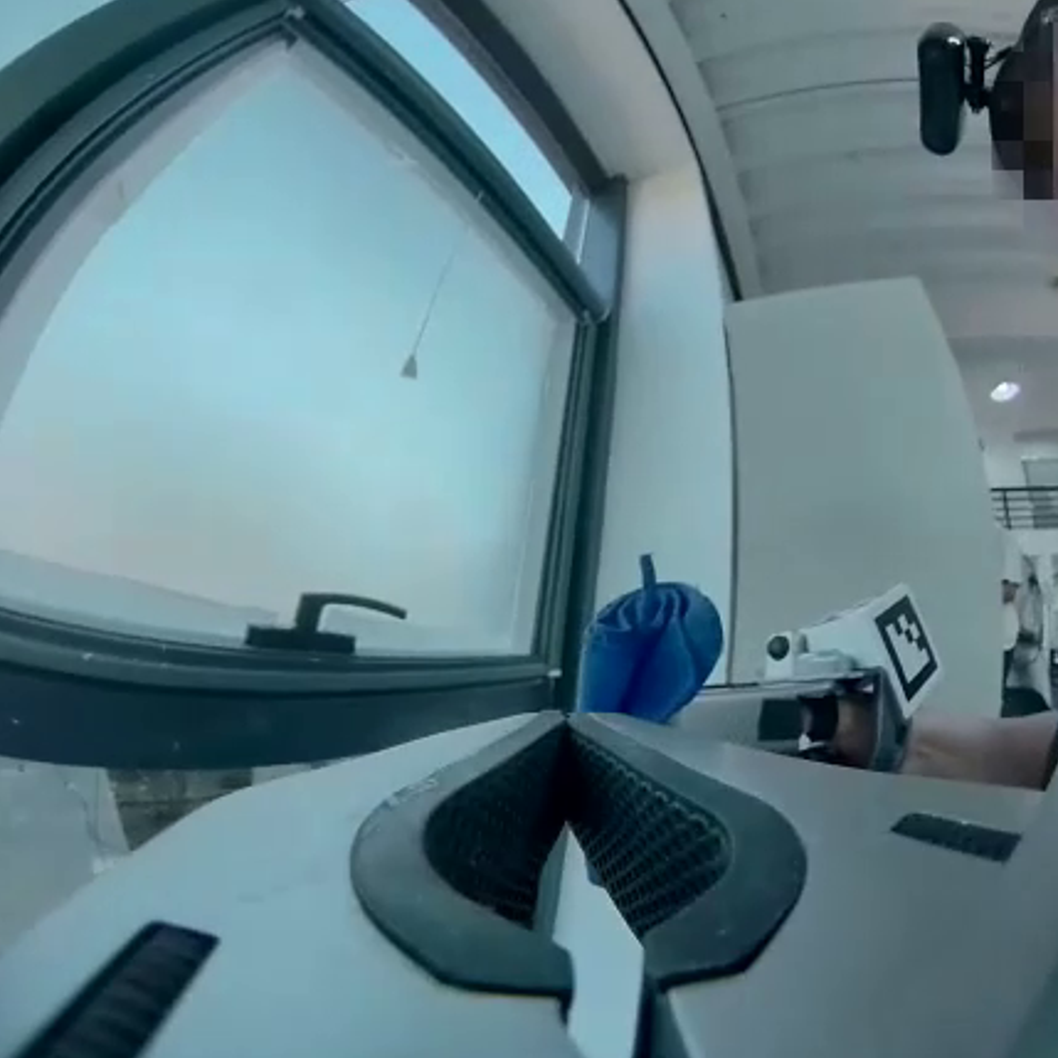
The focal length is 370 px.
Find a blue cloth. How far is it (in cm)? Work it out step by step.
Position in the image: (652, 644)
Opposite edges: (593, 621), (699, 689)
Size in the image = sqrt((699 - 593)^2 + (689 - 621)^2) = 126 px
Physical size: about 5.2 cm
Distance from the camera = focal length * physical size / size in the image = 370 * 5.2 / 126 = 15.3 cm
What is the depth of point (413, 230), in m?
0.435
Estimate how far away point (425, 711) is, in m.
0.433
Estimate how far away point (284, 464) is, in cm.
34.1
